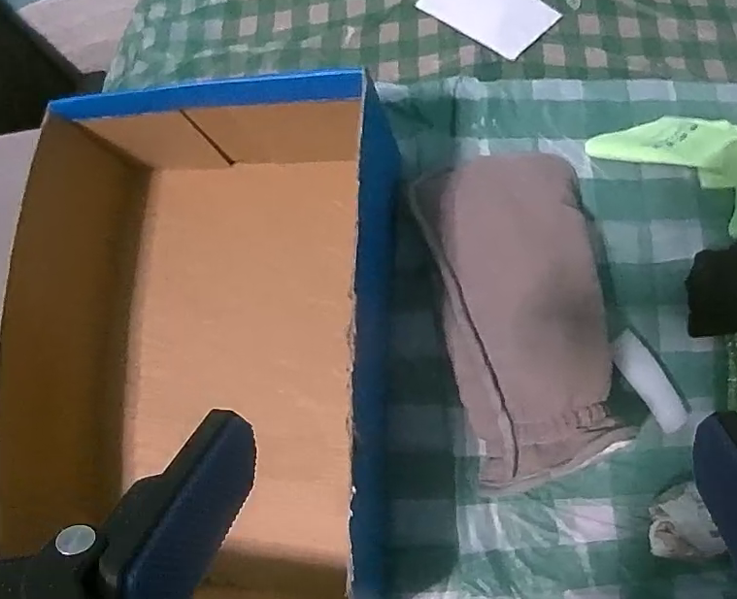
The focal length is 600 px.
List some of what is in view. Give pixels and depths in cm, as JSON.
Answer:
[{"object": "open blue cardboard box", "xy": [204, 334], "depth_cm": 39.4}, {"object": "black sock ball", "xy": [733, 290], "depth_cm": 28.6}, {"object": "lime green sock", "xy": [728, 169], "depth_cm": 31.4}, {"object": "folded brown cloth", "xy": [524, 295], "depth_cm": 31.6}, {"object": "white paper sheet", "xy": [490, 6], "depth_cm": 73.9}]

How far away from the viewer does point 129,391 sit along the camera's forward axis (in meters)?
0.40

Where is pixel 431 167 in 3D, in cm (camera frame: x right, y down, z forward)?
(4.0, -8.6, 38.0)

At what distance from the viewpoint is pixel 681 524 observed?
0.27 metres

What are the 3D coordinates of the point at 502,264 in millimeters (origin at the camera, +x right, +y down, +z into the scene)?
(74, -19, 325)

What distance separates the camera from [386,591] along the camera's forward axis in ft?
1.09

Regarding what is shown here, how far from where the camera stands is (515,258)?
324 millimetres

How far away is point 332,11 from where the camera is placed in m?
0.82

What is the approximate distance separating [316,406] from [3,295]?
8.43 inches

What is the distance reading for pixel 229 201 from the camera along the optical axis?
16.10 inches

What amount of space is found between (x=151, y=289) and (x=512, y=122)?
278 mm

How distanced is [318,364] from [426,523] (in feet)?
0.39

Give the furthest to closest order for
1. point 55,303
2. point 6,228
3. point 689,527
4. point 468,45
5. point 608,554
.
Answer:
point 468,45 > point 6,228 > point 55,303 > point 608,554 > point 689,527

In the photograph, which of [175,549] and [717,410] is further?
[717,410]

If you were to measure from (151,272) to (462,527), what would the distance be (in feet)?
0.89

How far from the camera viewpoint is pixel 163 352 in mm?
398

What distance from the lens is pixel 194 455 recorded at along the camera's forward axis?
9.9 centimetres

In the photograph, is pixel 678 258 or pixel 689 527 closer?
pixel 689 527
